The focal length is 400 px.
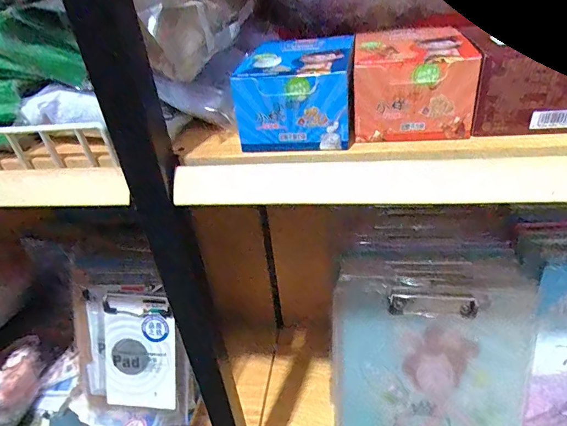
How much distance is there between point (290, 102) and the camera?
272 mm

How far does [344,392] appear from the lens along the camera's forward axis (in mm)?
511

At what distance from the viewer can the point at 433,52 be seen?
266mm

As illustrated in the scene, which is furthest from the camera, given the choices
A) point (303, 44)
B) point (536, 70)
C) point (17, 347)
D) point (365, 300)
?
point (17, 347)

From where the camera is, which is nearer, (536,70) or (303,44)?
(536,70)

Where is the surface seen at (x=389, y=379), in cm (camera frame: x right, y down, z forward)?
(13.3, 20.7, 49.9)

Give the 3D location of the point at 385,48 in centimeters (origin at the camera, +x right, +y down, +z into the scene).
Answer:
(7.3, -11.8, 28.8)

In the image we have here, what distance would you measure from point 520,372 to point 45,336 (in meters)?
0.73

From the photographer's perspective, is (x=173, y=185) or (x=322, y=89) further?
(x=173, y=185)

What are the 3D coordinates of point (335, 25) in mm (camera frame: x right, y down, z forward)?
(47, -170, 363)

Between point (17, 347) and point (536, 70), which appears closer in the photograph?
point (536, 70)

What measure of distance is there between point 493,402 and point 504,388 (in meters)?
0.02

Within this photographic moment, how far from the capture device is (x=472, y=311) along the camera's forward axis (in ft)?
1.46

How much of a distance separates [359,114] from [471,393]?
1.301ft

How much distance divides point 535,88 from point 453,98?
0.168 ft

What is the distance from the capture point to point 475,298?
0.45 meters

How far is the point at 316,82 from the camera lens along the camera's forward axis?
10.28 inches

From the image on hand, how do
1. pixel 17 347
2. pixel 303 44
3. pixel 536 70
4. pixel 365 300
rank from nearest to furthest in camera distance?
pixel 536 70 < pixel 303 44 < pixel 365 300 < pixel 17 347

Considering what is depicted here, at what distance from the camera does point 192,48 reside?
0.29 meters

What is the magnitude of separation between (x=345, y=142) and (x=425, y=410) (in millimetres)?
393

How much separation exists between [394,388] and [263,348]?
1.027ft

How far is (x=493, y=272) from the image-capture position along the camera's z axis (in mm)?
475

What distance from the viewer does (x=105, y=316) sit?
21.34 inches
